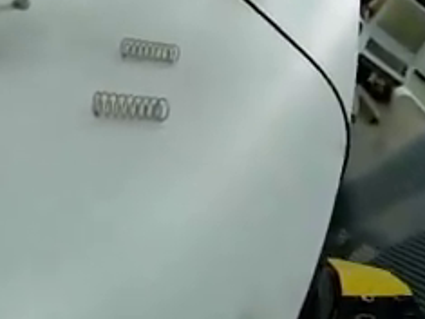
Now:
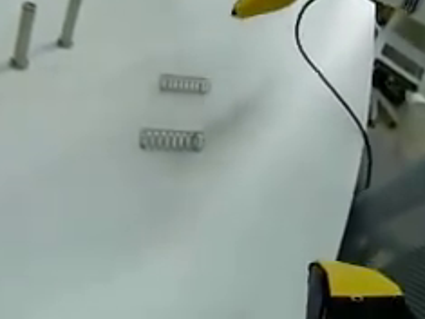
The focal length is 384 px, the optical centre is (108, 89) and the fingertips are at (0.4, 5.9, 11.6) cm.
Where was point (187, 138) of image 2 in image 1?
[148, 105]
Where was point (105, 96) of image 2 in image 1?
[59, 58]
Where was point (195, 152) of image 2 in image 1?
[158, 121]
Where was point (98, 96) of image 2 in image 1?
[51, 58]
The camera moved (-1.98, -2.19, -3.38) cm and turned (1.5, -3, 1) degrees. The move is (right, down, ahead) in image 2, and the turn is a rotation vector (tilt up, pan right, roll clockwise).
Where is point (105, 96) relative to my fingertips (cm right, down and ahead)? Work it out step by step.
In image 1: (59, 58)
Lens distortion: small
With the camera's turn undone = (59, 58) rotated by (-1.5, 3, -1) degrees = (79, 69)
Disparity in y = 69 − 96 = -27 px
Pixels from centre = 69 − 89 = -20 px
Depth = (focal length × move down − pixels from centre × move ahead) ÷ disparity = (384 × (-2.19) − (-20) × (-3.38)) ÷ (-27) = (-840.96 − 67.6) ÷ (-27) = -908.56 ÷ (-27) = 33.7 cm
Right of the camera = (x − centre x) × depth ÷ focal length = (105 − 108) × 33.7 ÷ 384 = -0.3 cm
Down from the camera = (y − centre y) × depth ÷ focal length = (96 − 89) × 33.7 ÷ 384 = 0.6 cm
From the fingertips = (right, down, depth) − fingertips = (-0.3, 0.6, 33.7) − (0.4, 5.9, 11.6) = (-0.7, -5.3, 22.1) cm
Would closing now pinch that exact spot? no
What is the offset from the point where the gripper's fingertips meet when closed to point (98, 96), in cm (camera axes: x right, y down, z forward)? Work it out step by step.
In image 1: (51, 58)
Lens distortion: small
With the camera's turn undone = (51, 58) rotated by (-1.5, 3, -1) degrees = (71, 69)
Disparity in x = 71 − 98 = -27 px
Pixels from centre = 71 − 108 = -37 px
Depth = (focal length × move right − pixels from centre × move ahead) ÷ disparity = (384 × (-1.98) − (-37) × (-3.38)) ÷ (-27) = (-760.32 − 125.06) ÷ (-27) = -885.38 ÷ (-27) = 32.8 cm
Right of the camera = (x − centre x) × depth ÷ focal length = (98 − 108) × 32.8 ÷ 384 = -0.9 cm
Down from the camera = (y − centre y) × depth ÷ focal length = (96 − 89) × 32.8 ÷ 384 = 0.6 cm
From the fingertips = (right, down, depth) − fingertips = (-0.9, 0.6, 32.8) − (0.4, 5.9, 11.6) = (-1.3, -5.3, 21.2) cm
Would closing now pinch that exact spot? no
